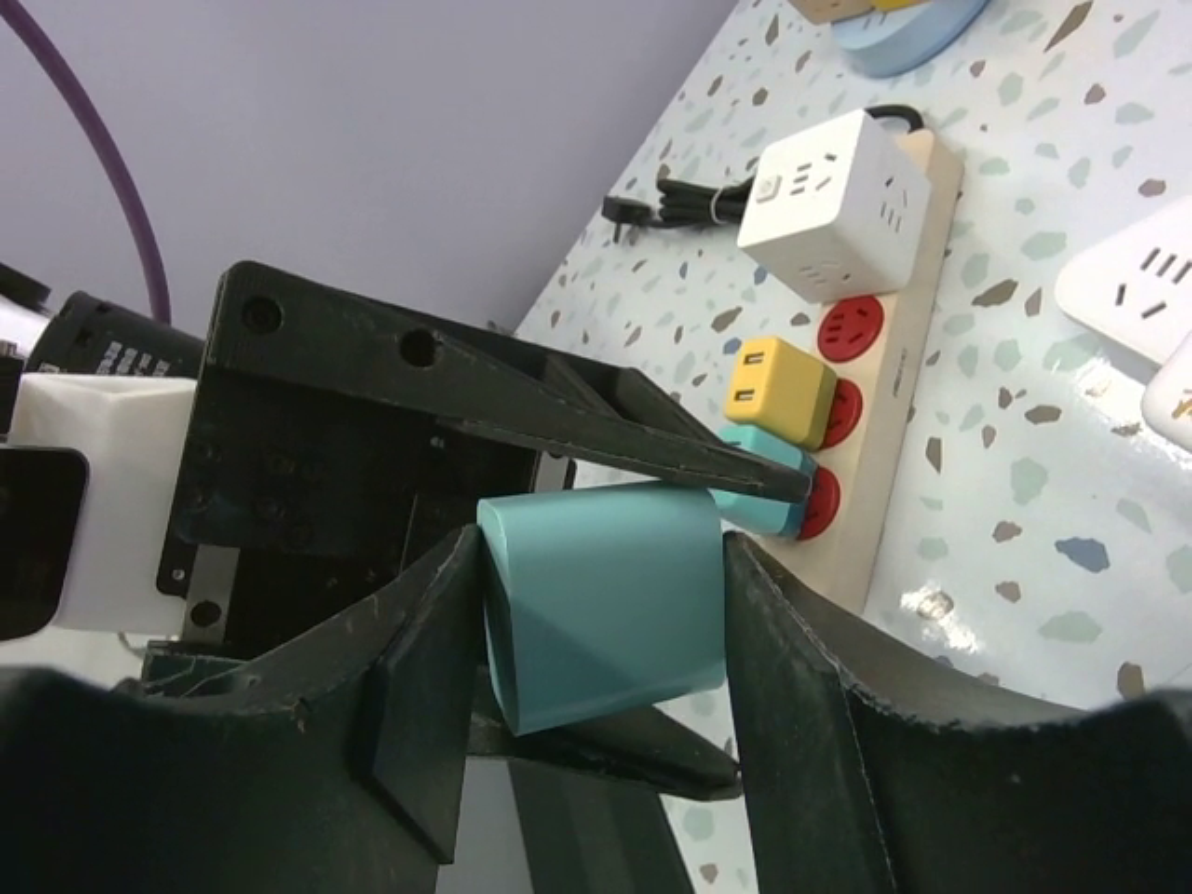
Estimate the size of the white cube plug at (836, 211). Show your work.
Real size ≈ 8.8 cm
Edges: (812, 300), (864, 113)
Apparent size = √((864 - 812)² + (300 - 113)²) = 194 px
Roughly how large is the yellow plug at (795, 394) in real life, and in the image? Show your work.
Real size ≈ 4.9 cm
Edges: (734, 371), (830, 408)
Apparent size = √((830 - 734)² + (408 - 371)²) = 103 px
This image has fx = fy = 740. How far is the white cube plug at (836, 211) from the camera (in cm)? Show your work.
Depth = focal length × real size / apparent size = 740 × 8.8 / 194 = 33.6 cm
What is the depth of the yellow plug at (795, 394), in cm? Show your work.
Depth = focal length × real size / apparent size = 740 × 4.9 / 103 = 35.2 cm
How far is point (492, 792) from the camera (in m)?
0.498
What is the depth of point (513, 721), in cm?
12.7
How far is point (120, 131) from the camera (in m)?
0.600
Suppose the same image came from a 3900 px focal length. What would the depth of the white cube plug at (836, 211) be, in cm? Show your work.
Depth = focal length × real size / apparent size = 3900 × 8.8 / 194 = 176.9 cm
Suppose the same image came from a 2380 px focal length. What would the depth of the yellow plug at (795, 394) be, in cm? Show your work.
Depth = focal length × real size / apparent size = 2380 × 4.9 / 103 = 113.2 cm
